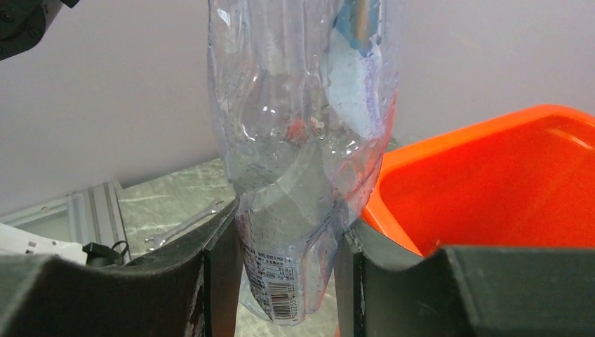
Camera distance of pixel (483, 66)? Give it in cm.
It's 60.9 centimetres away.
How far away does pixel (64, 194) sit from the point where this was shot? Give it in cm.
Its depth is about 63.7 centimetres.
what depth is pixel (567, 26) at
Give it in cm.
Its depth is about 47.7 centimetres.
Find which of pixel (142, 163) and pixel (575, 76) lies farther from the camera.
Pixel (142, 163) is further away.
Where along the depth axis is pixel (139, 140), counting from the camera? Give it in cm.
It's roughly 64.7 centimetres from the lens.
